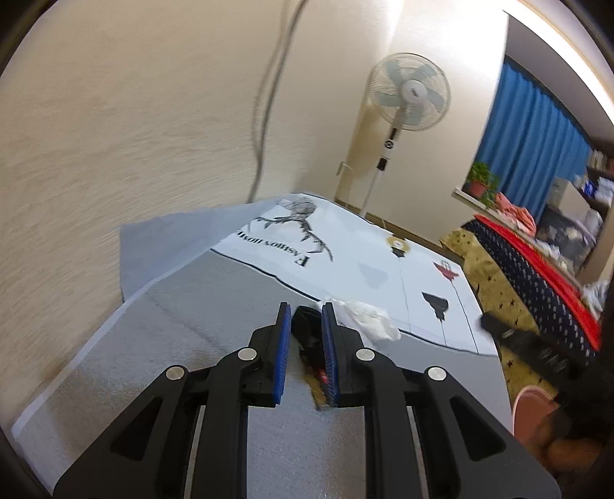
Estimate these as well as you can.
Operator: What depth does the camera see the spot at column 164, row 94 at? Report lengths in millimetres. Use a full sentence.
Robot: The spot at column 164, row 94 is at a depth of 125 millimetres.
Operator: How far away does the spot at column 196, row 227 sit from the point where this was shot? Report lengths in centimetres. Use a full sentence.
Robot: In this image, the depth of the spot at column 196, row 227 is roughly 25.3 centimetres.
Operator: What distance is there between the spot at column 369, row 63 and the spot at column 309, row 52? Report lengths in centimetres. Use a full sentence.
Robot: Measured in 3D, the distance from the spot at column 369, row 63 to the spot at column 309, row 52 is 73.4 centimetres.
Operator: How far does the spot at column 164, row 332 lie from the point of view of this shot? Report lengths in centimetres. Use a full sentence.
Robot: Along the camera's viewing axis, the spot at column 164, row 332 is 17.2 centimetres out.
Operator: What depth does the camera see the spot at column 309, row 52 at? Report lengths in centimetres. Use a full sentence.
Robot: The spot at column 309, row 52 is at a depth of 28.1 centimetres.
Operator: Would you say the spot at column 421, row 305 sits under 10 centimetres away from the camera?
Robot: No
